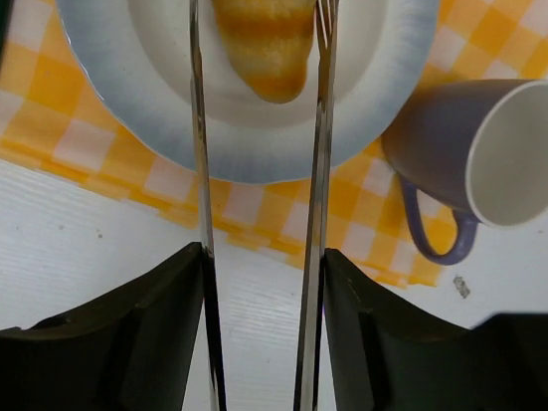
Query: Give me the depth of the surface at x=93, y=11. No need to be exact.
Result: 7 inches.
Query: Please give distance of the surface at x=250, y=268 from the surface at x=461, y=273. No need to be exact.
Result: 8 inches.
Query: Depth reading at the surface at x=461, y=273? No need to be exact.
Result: 14 inches.
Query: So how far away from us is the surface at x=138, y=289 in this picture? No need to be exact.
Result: 4 inches.
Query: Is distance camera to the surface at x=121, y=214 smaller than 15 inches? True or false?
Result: True.
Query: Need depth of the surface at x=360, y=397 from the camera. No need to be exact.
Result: 3 inches.
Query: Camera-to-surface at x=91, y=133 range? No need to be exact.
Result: 8 inches.
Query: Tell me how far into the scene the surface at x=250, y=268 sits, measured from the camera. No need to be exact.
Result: 11 inches.
